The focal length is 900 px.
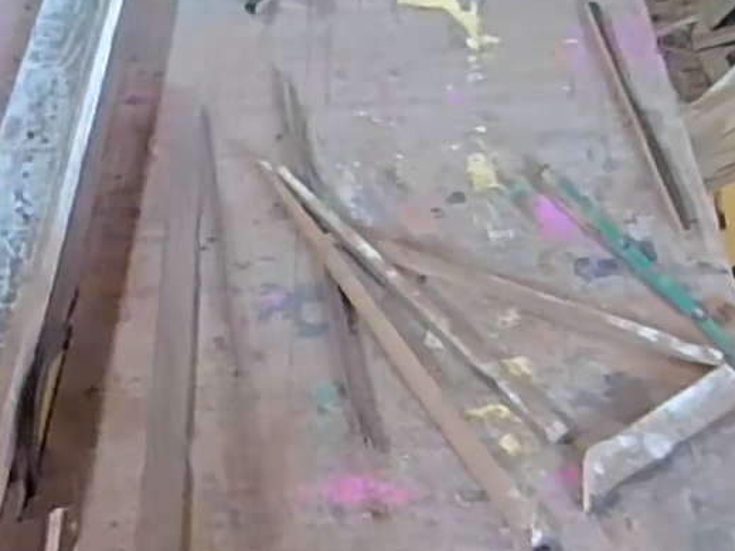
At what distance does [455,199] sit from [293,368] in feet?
0.940

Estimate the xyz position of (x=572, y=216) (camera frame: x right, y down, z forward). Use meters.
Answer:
(0.222, -0.064, 0.983)

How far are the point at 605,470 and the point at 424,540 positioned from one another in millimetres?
170

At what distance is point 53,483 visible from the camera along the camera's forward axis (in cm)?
74.2

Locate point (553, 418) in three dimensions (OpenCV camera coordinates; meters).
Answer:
(0.163, 0.125, 0.794)

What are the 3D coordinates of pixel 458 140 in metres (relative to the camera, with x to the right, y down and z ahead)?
(0.105, -0.157, 1.056)

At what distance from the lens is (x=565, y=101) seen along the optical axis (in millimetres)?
1092

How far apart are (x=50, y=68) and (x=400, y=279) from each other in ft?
1.604

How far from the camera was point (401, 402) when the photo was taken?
2.672 feet

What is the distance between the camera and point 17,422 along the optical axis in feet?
2.491

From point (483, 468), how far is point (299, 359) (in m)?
0.197

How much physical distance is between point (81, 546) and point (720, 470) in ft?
1.772

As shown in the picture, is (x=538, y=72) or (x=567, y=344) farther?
(x=538, y=72)

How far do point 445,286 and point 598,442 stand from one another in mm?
215

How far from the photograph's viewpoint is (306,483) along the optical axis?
0.757m

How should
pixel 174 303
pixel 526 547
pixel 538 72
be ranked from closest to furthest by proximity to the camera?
pixel 526 547
pixel 174 303
pixel 538 72

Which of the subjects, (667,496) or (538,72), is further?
(538,72)

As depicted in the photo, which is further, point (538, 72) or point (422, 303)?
point (538, 72)

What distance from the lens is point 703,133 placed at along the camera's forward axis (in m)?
2.255

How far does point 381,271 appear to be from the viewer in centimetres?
88.2

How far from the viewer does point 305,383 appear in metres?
0.824

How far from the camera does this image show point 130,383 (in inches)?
31.72

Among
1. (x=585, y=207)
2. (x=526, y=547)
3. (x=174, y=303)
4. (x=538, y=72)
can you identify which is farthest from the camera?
(x=538, y=72)
